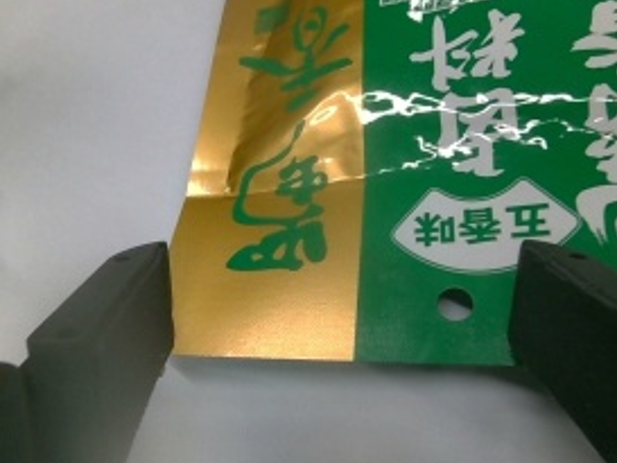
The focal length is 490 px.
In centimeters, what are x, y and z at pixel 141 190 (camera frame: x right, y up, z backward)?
(-6.1, 1.5, -17.7)

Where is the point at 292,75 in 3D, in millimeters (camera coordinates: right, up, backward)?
(-5, 52, -164)

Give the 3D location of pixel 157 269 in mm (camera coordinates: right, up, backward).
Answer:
(-28, -7, -90)

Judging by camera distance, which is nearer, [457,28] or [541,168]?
[541,168]

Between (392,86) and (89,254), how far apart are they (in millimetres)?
117

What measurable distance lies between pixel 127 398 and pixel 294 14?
14.9 cm

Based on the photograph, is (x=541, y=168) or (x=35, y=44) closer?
(x=541, y=168)

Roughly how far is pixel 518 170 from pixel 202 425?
4.18 inches

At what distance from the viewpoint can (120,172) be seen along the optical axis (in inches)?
7.27

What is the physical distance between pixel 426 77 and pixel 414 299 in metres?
0.066

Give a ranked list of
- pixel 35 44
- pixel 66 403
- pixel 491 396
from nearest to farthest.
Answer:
pixel 66 403
pixel 491 396
pixel 35 44

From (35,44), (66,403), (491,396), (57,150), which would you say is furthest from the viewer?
(35,44)

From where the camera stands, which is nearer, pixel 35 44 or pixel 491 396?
pixel 491 396

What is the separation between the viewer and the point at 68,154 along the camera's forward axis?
7.91 inches

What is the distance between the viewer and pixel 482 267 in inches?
4.62

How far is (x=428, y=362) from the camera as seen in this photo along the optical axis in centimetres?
11.1

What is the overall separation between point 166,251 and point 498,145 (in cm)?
8.9

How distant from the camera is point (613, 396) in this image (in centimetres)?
6.8

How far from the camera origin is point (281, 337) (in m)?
0.122

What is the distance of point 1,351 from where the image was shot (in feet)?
0.546

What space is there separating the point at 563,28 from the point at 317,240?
8.8 cm

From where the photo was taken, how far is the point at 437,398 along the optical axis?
0.113 meters

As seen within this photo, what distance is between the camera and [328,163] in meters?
0.145
